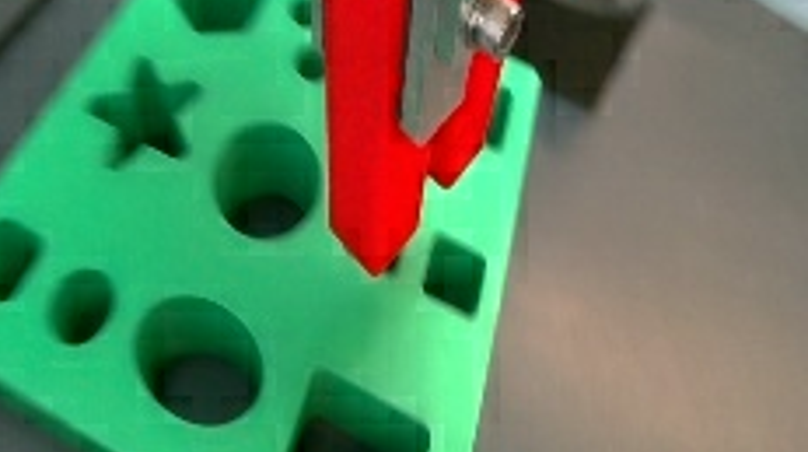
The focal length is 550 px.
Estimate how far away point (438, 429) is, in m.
0.22
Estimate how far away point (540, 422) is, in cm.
27.9
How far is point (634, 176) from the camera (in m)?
0.36
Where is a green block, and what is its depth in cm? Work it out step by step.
Location: (155, 271)
Edge pixels: (55, 98), (485, 375)
Span in pixels = √((485 - 55)² + (375 - 98)²) = 511 px
Physical span ≈ 22.8 cm
Distance from the camera = focal length · physical span / span in pixels = 550 · 22.8 / 511 = 24.5 cm
